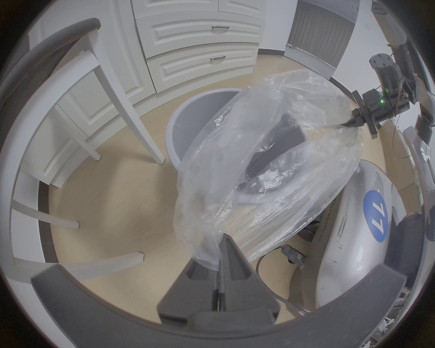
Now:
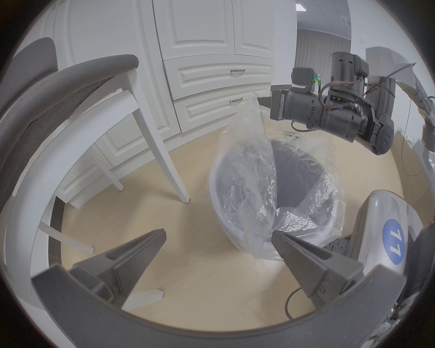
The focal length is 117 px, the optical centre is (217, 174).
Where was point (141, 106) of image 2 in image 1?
[103, 64]
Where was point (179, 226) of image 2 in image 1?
[155, 187]
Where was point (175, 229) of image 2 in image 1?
[151, 190]
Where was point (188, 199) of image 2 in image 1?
[162, 160]
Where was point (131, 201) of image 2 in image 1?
[108, 169]
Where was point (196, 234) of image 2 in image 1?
[171, 194]
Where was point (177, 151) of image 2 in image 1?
[153, 113]
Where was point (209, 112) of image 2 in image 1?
[187, 70]
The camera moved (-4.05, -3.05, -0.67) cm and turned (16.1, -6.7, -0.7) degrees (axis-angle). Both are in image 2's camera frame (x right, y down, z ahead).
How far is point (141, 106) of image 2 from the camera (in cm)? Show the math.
Same point in image 1: (103, 64)
Lens distortion: too large to triangulate
Depth ≈ 17.0 cm
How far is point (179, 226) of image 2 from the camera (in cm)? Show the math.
Same point in image 1: (155, 187)
Lens distortion: too large to triangulate
Depth ≈ 37.0 cm
